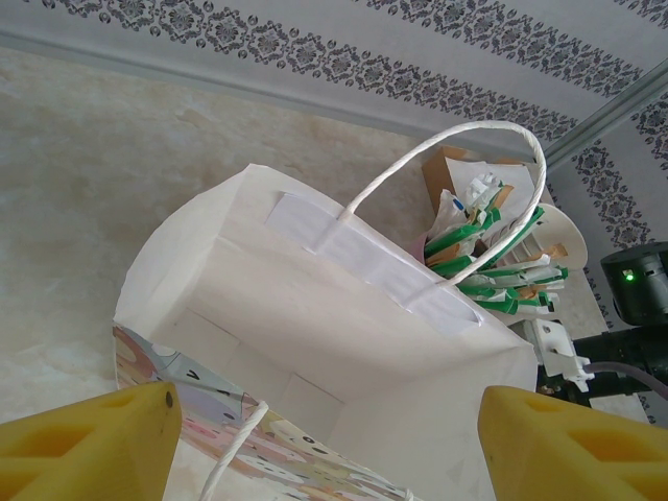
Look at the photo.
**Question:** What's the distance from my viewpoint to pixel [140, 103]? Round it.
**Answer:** 54 centimetres

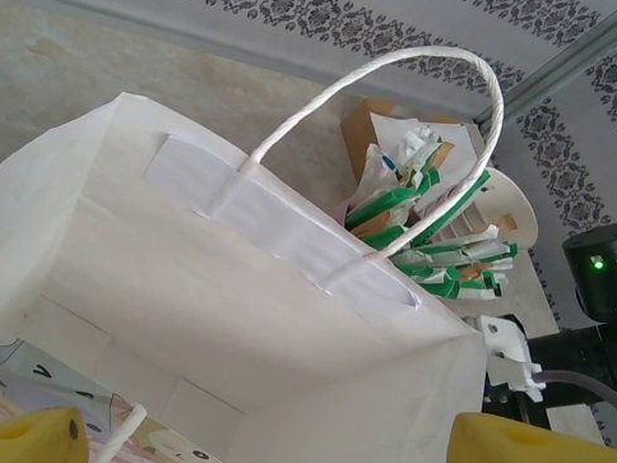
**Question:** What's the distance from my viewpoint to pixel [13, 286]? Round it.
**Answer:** 27 centimetres

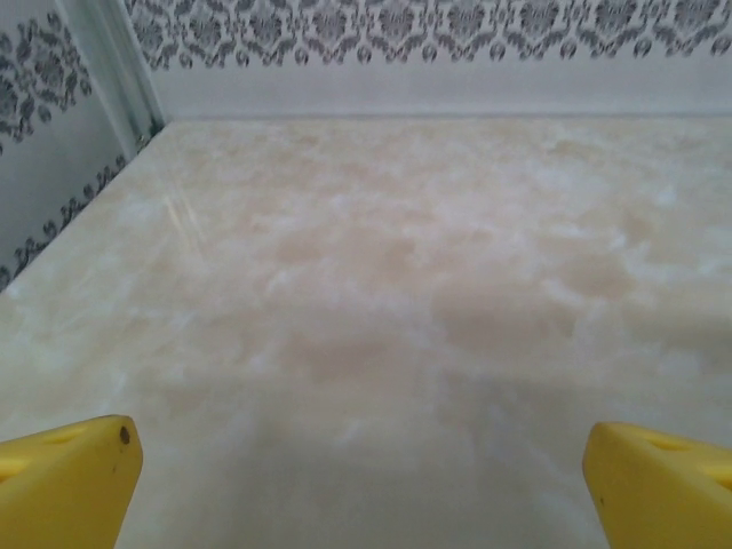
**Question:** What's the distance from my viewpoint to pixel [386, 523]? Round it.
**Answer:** 16 centimetres

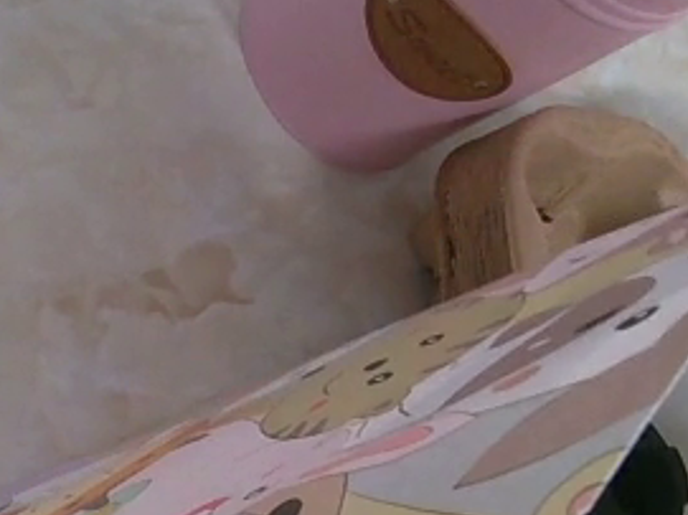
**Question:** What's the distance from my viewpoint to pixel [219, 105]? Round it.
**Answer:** 40 centimetres

